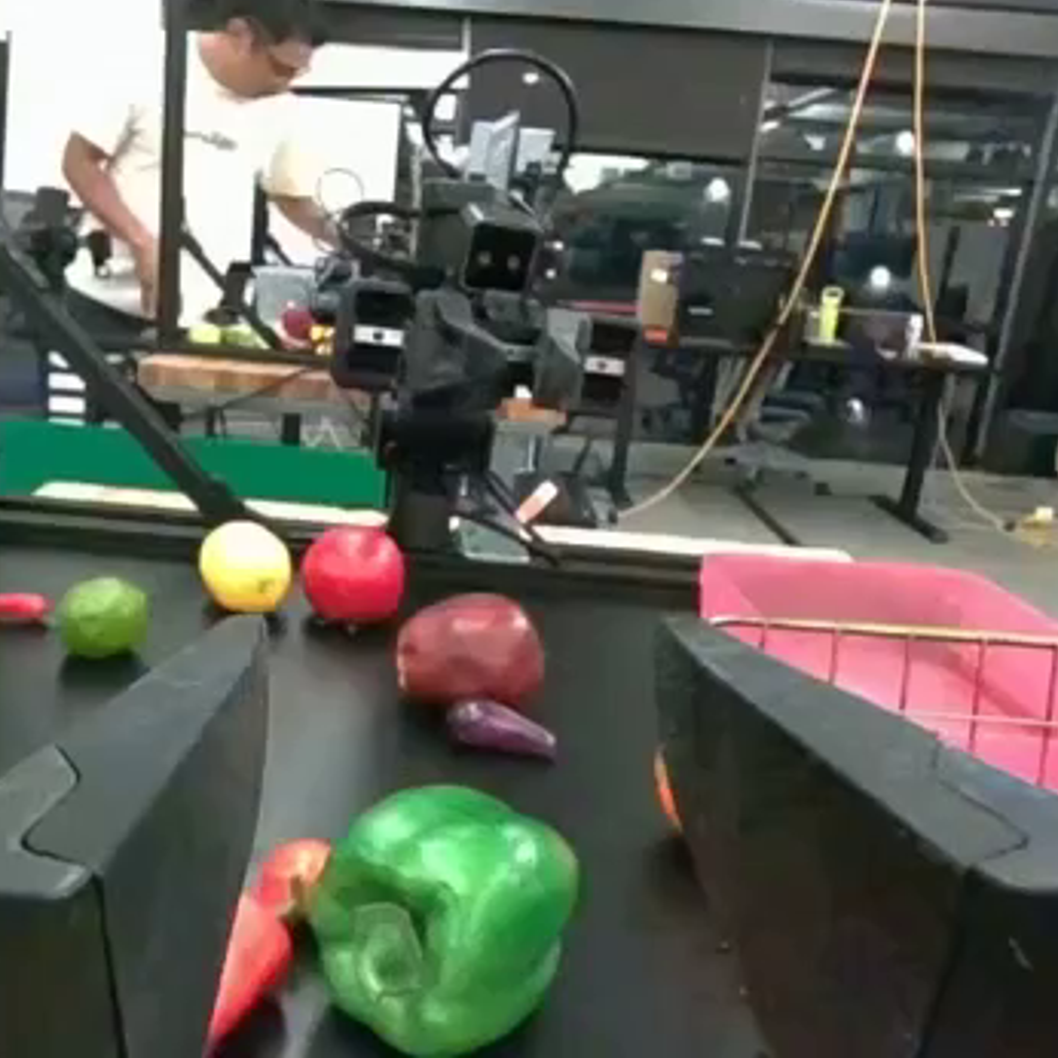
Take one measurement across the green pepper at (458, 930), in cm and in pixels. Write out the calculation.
Physical size ≈ 7.7 cm
Edges: (329, 866), (550, 977)
Apparent size = √((550 - 329)² + (977 - 866)²) = 247 px
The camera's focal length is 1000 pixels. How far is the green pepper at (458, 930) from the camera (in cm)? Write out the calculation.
Distance = focal length · physical size / apparent size = 1000 · 7.7 / 247 = 31.2 cm
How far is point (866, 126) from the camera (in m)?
4.454
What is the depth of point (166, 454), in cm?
75.0
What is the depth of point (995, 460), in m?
4.881
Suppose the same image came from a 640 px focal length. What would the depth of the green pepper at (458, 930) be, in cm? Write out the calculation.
Distance = focal length · physical size / apparent size = 640 · 7.7 / 247 = 20.0 cm
